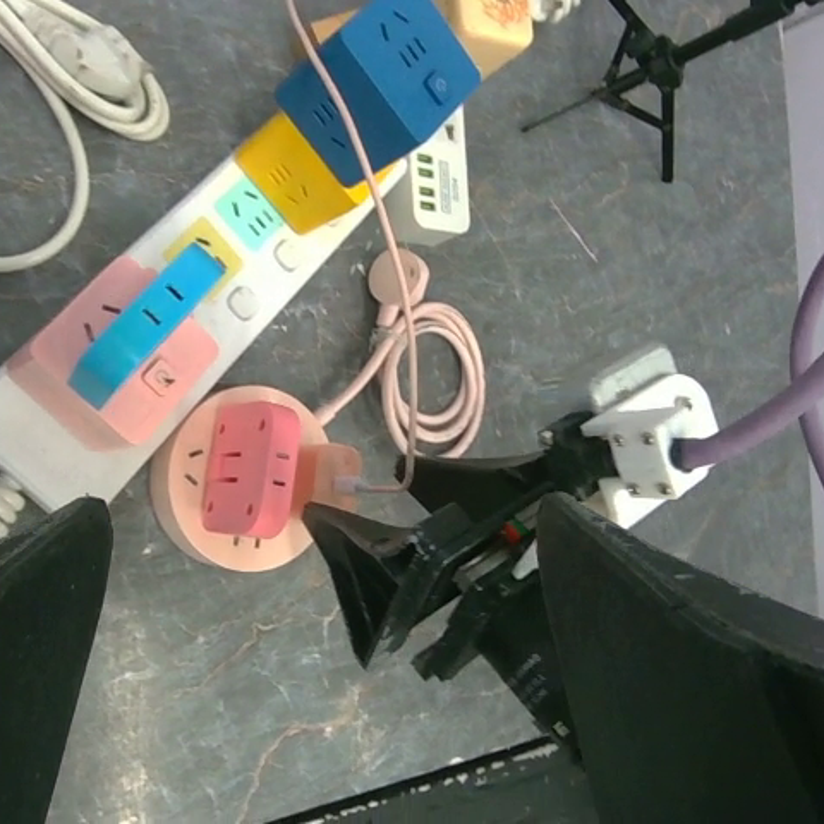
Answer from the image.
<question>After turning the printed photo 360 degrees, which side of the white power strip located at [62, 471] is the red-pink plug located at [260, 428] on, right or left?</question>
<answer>right</answer>
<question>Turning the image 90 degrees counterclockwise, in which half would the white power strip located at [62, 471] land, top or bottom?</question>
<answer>bottom</answer>
